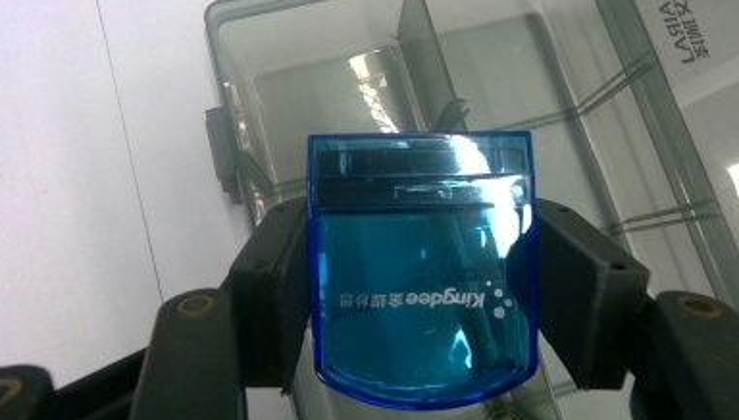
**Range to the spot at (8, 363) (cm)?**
14 cm

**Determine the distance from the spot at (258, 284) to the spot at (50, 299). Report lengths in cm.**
12 cm

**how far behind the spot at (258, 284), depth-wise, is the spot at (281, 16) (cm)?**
9 cm

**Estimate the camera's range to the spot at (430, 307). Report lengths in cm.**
8 cm

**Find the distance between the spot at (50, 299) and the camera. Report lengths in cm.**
15 cm

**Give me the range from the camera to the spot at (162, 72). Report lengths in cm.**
16 cm

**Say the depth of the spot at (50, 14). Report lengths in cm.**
16 cm

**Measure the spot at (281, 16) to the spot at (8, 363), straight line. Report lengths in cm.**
15 cm

